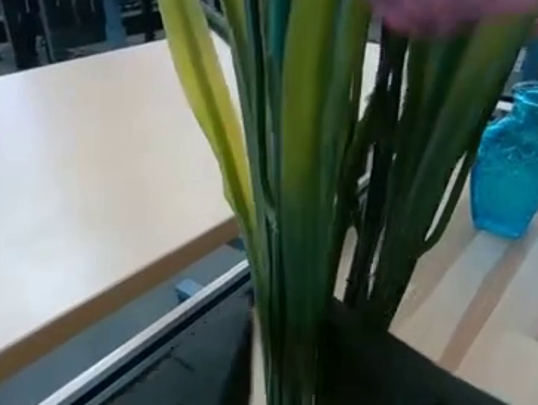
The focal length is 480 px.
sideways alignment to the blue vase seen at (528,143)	22.1 cm right
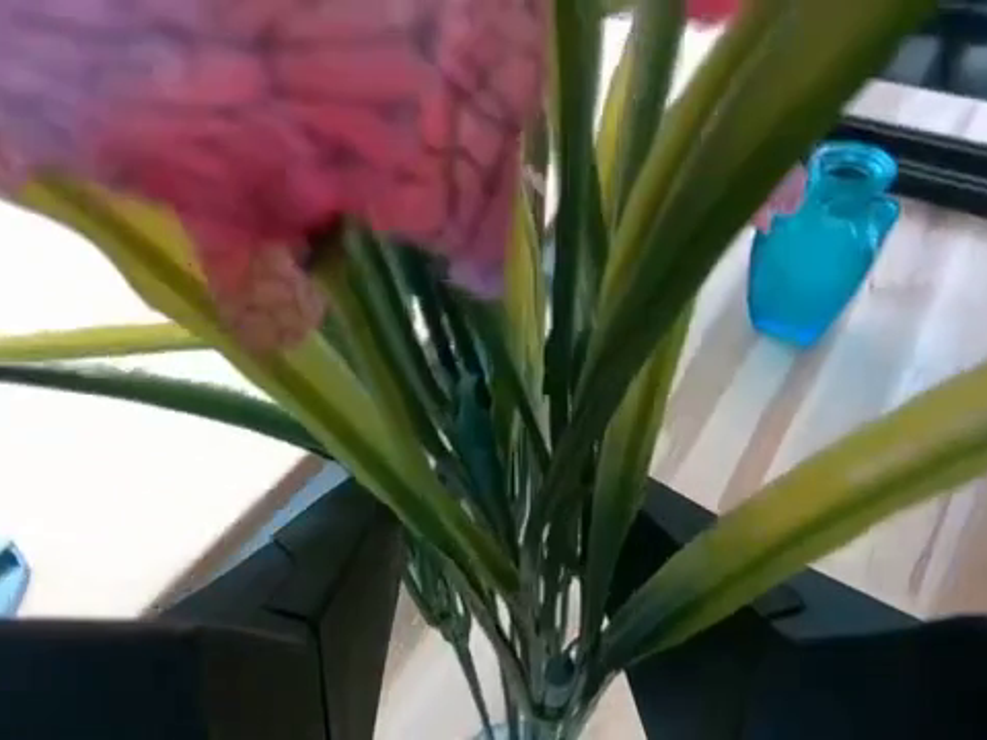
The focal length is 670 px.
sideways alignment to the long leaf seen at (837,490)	3.1 cm right
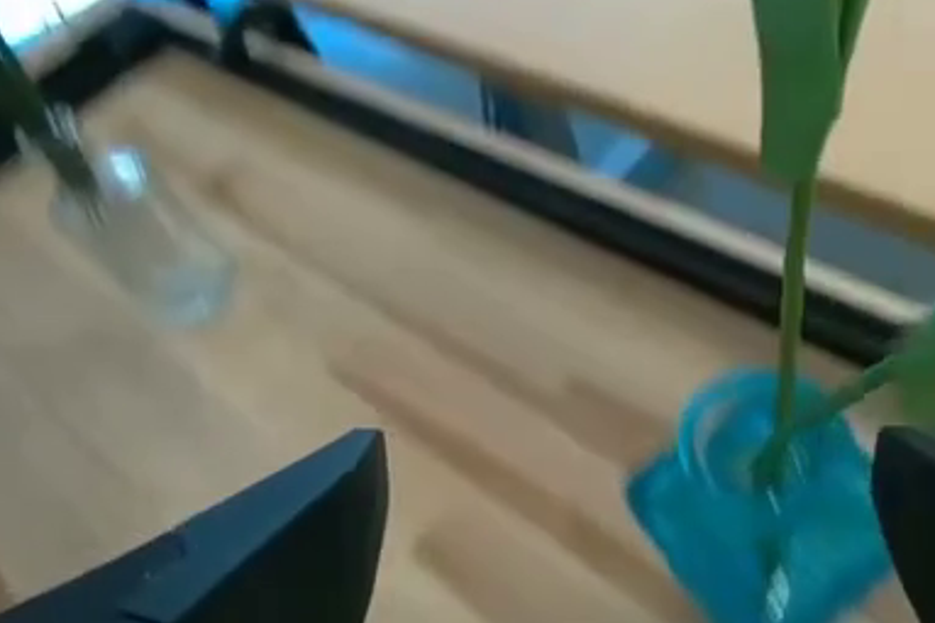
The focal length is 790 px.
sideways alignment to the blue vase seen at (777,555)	4.8 cm right
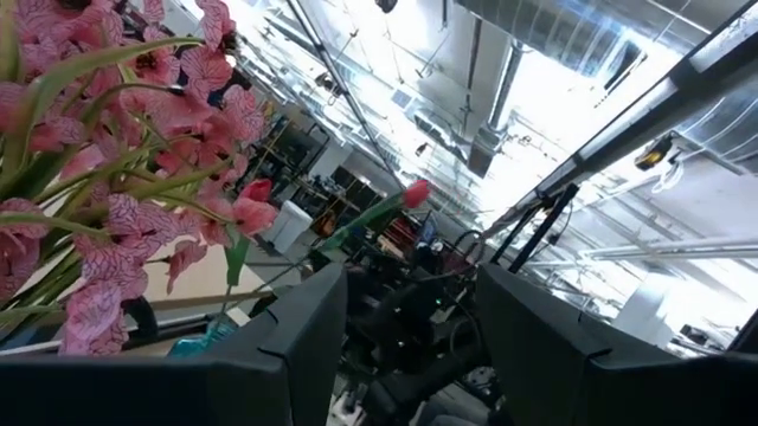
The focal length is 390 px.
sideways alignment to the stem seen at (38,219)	14.4 cm left
